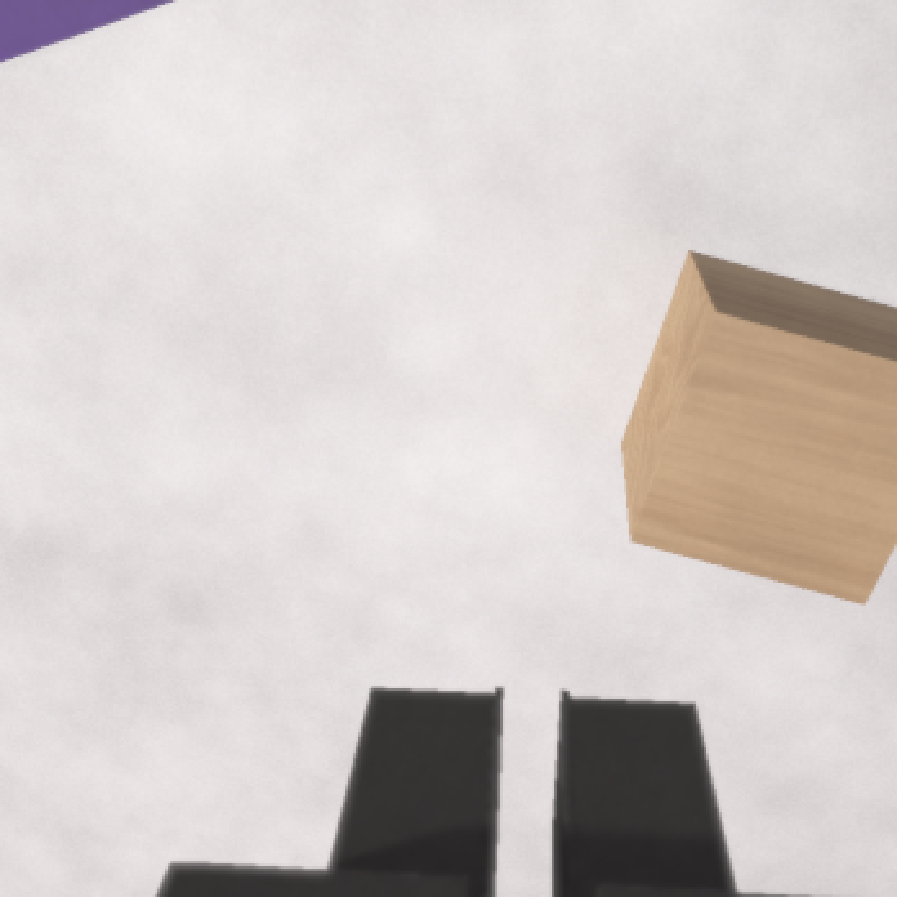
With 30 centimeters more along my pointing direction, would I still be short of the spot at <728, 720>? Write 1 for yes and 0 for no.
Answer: 0
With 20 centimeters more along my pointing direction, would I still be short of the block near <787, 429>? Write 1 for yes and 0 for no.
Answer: 0
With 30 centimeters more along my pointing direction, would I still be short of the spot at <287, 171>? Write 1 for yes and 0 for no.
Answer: 0
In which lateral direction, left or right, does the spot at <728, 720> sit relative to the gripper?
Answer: right
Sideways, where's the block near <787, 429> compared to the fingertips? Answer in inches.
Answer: right 2 inches
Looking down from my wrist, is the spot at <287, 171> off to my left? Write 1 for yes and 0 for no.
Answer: 1
